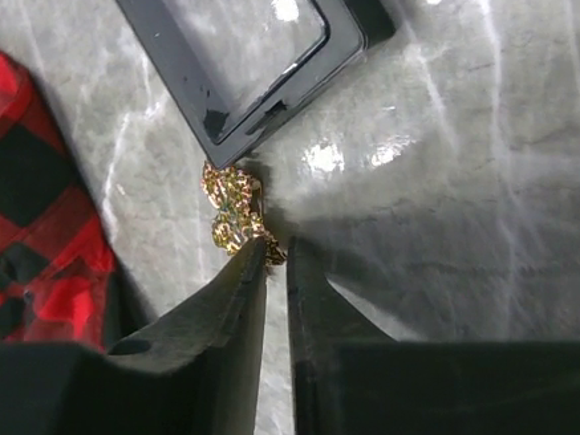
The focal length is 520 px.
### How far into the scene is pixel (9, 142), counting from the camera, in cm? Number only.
23.8

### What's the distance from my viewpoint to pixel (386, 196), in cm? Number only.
11.7

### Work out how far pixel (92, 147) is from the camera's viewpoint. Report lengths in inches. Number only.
9.3

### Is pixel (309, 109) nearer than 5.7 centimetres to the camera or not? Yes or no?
No

